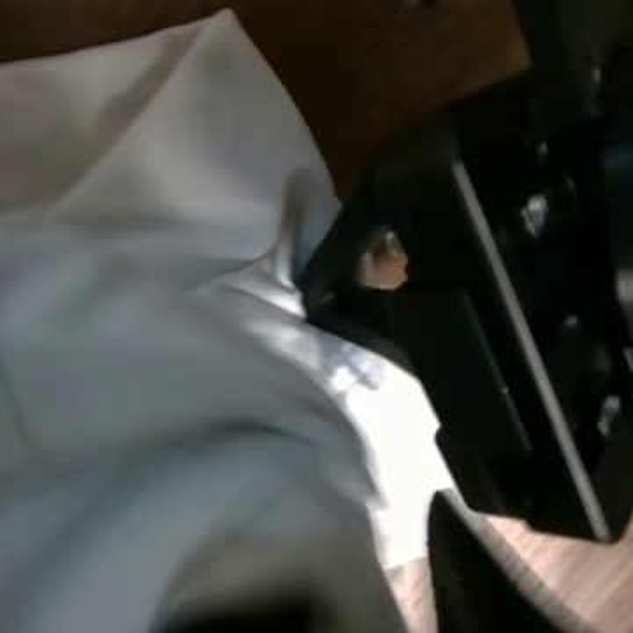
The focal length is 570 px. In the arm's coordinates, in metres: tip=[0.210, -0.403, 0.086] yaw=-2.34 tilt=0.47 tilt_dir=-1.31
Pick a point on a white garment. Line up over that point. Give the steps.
White garment: pixel (87, 456)
Going straight down, the gripper lands at: (304, 422)
Offset right in the image ≈ -0.058 m
Offset up in the image ≈ -0.008 m
Image right, in the arm's axes = (cos(yaw), sin(yaw)) = (cos(-2.34), sin(-2.34)) = (-0.696, -0.718)
Image up, in the arm's axes = (-sin(yaw), cos(yaw)) = (0.718, -0.696)
Move = offset right × image right + offset up × image up = -0.058 × (-0.696, -0.718) + (-0.008) × (0.718, -0.696) = (0.035, 0.047) m
Goal = tip + move = (0.210, -0.403) + (0.035, 0.047) = (0.245, -0.356) m
Distance to move = √(0.035² + 0.047²) = 0.059 m
Already lined up (within 0.02 m)? 0.059 ≥ 0.02, so no
